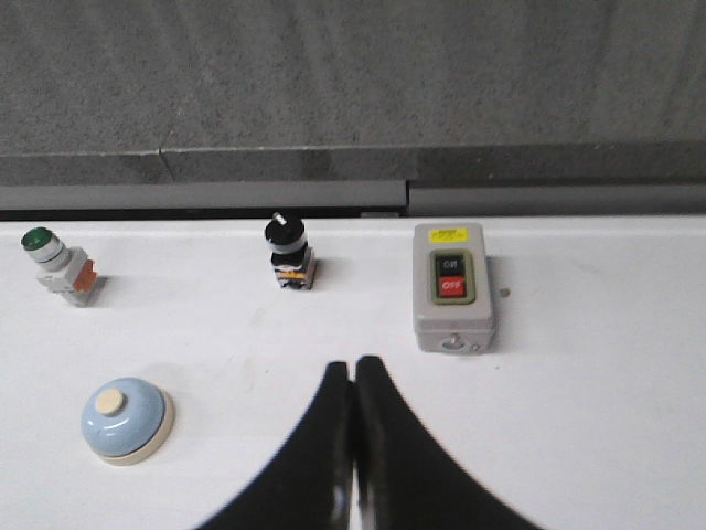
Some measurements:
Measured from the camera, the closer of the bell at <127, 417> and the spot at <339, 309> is the bell at <127, 417>.
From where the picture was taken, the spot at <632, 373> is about thirty-eight centimetres away.
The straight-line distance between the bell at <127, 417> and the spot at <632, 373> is thirty-six centimetres.
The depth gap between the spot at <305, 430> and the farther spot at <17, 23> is sixty-three centimetres.
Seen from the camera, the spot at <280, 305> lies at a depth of forty-six centimetres.
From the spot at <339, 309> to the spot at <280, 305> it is five centimetres.
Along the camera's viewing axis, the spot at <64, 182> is fifty-four centimetres out.
